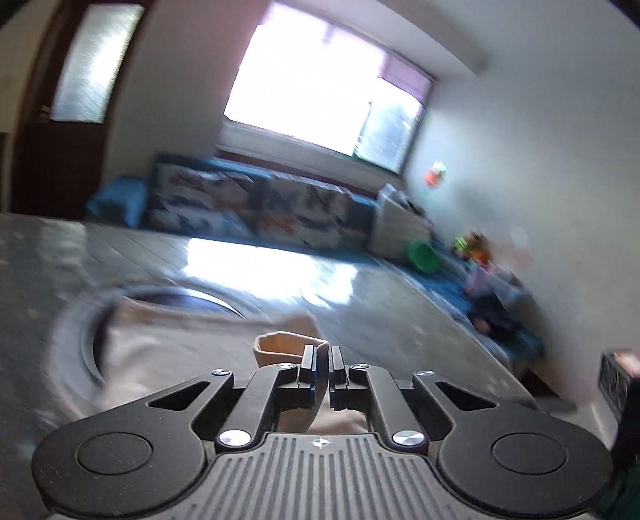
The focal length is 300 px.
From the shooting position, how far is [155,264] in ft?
1.563

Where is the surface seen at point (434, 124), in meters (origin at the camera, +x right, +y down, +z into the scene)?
(1.239, -1.737, 2.764)

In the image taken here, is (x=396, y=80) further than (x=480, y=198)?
Yes

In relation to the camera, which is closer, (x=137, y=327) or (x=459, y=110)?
(x=137, y=327)

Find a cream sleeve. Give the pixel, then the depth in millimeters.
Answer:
(289, 348), 181 millimeters

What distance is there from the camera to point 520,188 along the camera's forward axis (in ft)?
6.254

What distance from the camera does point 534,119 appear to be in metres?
1.706

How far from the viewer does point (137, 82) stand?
1306 millimetres

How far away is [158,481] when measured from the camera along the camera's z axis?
0.042 meters

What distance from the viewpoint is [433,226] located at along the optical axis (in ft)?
8.749

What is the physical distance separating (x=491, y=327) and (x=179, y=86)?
2450 mm

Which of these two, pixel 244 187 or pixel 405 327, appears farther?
pixel 244 187

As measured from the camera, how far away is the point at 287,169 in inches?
97.79

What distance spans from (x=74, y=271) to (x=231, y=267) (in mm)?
305

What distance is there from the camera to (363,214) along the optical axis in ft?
7.498

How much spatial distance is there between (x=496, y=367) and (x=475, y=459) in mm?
599

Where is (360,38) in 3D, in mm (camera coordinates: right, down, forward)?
(392, -2465, 2233)

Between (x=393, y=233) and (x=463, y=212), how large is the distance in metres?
0.788
